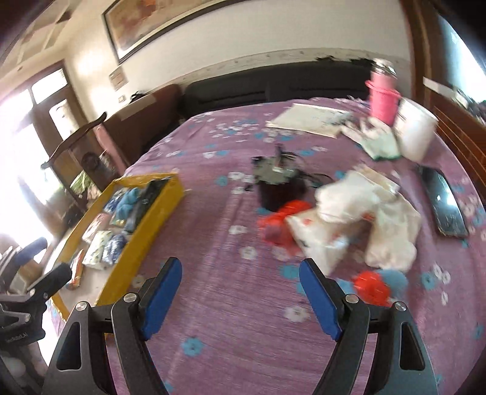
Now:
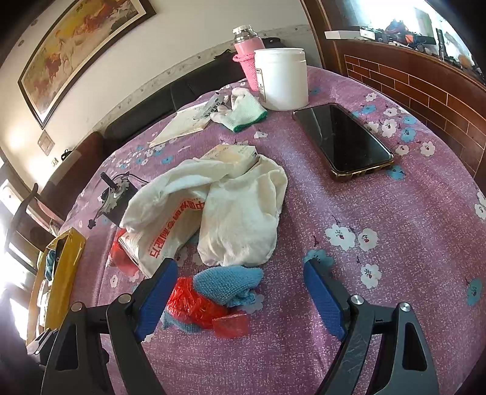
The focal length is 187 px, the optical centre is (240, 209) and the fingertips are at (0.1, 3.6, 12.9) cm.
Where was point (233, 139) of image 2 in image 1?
[372, 165]
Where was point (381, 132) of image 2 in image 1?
[464, 210]
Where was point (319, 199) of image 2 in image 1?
[430, 243]
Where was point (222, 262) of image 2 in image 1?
[383, 266]
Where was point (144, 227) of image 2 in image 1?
[347, 222]
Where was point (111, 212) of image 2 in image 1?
[276, 185]
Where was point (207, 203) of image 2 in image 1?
[378, 219]
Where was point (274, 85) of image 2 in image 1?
[412, 138]
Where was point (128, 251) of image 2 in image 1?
[296, 233]
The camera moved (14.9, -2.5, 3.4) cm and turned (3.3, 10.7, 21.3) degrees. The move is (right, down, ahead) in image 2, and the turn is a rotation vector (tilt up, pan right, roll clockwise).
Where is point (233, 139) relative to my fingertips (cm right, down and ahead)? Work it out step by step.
Same point in image 1: (372, 165)
Lens distortion: too large to triangulate
Depth by eye ≈ 26.2 cm
Right of the camera ≈ -1.0 cm
Down from the camera ≈ -10.4 cm
Offset = (right, down, depth) - fingertips = (-1.0, -10.4, 26.2) - (0.1, 3.6, 12.9) = (-1.1, -14.0, 13.3) cm
If I closed now, would that point be between the fingertips? no
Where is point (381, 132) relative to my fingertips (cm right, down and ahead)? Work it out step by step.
Same point in image 1: (464, 210)
Lens distortion: too large to triangulate
Depth by eye ≈ 16.3 cm
Right of the camera ≈ 17.2 cm
Down from the camera ≈ -9.4 cm
Offset = (right, down, depth) - fingertips = (17.2, -9.4, 16.3) - (0.1, 3.6, 12.9) = (17.1, -13.0, 3.4) cm
If I closed now, would that point be between the fingertips? no
